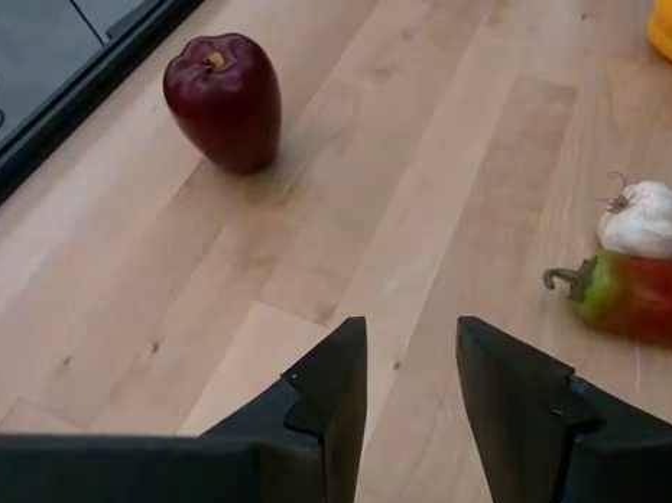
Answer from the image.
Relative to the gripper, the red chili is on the right.
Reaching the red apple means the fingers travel 3.7 inches left, 2.5 inches up and 7.5 inches forward.
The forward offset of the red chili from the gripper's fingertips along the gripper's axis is 4.6 inches.
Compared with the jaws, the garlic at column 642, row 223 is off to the right.
